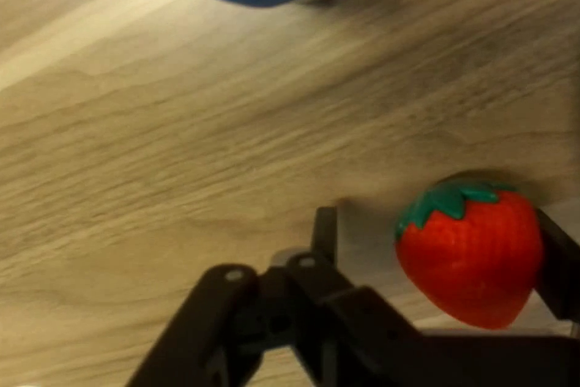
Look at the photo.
Euclidean the red strawberry seen at (x=470, y=258)–the counter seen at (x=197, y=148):
4.3 inches
the red strawberry measured width:
1.7 inches
